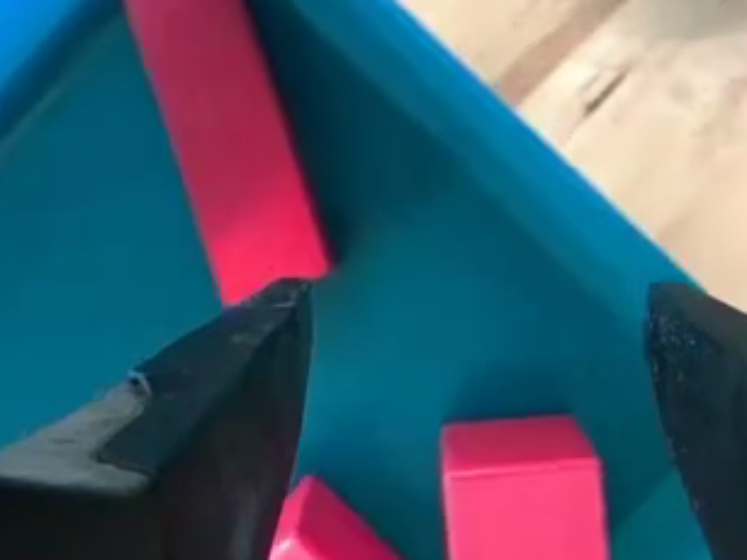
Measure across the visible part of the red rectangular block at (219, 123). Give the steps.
Physical size ≈ 2.4 cm
Endpoints: (170, 140), (279, 104)
Apparent size = √((279 - 170)² + (140 - 104)²) = 115 px
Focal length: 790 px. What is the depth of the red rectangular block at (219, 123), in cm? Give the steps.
Distance from the camera = focal length · physical size / apparent size = 790 · 2.4 / 115 = 16.5 cm
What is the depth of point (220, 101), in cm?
16.5
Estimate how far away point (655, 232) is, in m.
0.180
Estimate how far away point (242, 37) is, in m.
0.166
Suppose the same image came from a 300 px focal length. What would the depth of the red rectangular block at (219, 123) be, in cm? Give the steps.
Distance from the camera = focal length · physical size / apparent size = 300 · 2.4 / 115 = 6.3 cm
